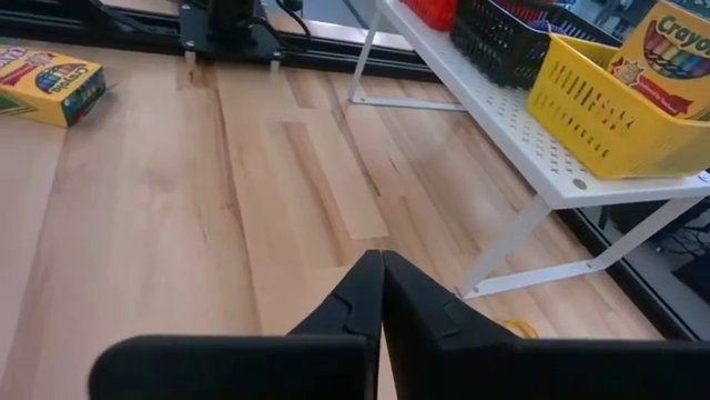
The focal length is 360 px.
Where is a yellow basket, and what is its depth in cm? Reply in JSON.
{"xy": [625, 138], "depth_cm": 22.7}
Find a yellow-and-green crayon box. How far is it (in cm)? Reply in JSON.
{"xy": [52, 83], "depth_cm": 31.8}
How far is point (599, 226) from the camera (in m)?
0.43
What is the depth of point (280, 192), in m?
0.35
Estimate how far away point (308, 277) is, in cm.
29.1
